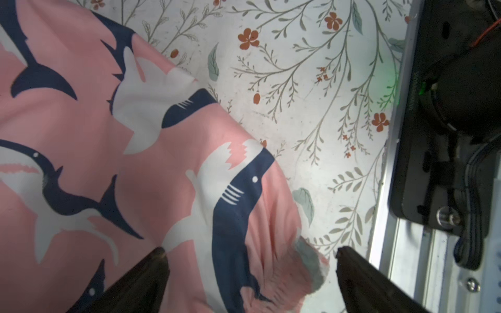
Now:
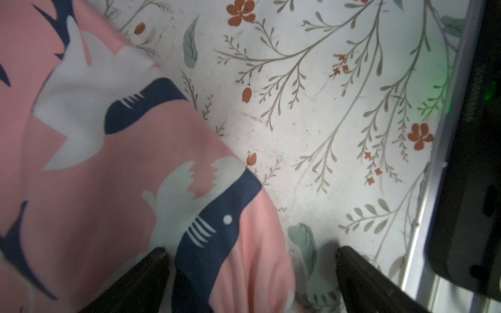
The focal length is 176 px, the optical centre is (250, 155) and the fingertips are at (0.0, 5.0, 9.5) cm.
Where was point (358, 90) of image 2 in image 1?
[335, 92]
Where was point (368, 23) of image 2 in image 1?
[339, 44]
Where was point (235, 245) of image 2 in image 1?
[259, 197]
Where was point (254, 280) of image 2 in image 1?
[273, 222]
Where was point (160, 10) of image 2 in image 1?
[189, 39]
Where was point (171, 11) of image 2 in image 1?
[197, 40]
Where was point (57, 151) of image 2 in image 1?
[129, 141]
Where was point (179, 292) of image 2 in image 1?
[217, 241]
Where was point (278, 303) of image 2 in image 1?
[291, 236]
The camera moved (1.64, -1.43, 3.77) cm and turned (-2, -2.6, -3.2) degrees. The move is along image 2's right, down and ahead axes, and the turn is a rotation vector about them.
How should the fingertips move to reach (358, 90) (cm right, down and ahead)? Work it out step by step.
In image 1: (335, 92)
Lens distortion: small
With the camera's turn undone = (335, 92) rotated by (2, 2.6, 3.2) degrees = (350, 89)
Parallax in x = 350 - 358 = -8 px, too small to triangulate
Depth by eye ≈ 10.5 cm
Right of the camera ≈ 6.5 cm
Down from the camera ≈ -3.6 cm
From the fingertips = (right, down, depth) - fingertips = (6.5, -3.6, 10.5) - (0.0, 5.0, 9.5) = (6.5, -8.6, 1.0) cm
Between the fingers? no
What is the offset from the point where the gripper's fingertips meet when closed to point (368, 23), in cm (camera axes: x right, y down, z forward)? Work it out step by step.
In image 1: (339, 44)
Lens distortion: small, but non-square pixels can throw off triangulation
Depth by eye ≈ 10.8 cm
Right of the camera ≈ 7.3 cm
Down from the camera ≈ -7.6 cm
From the fingertips = (right, down, depth) - fingertips = (7.3, -7.6, 10.8) - (0.0, 5.0, 9.5) = (7.3, -12.6, 1.3) cm
Between the fingers? no
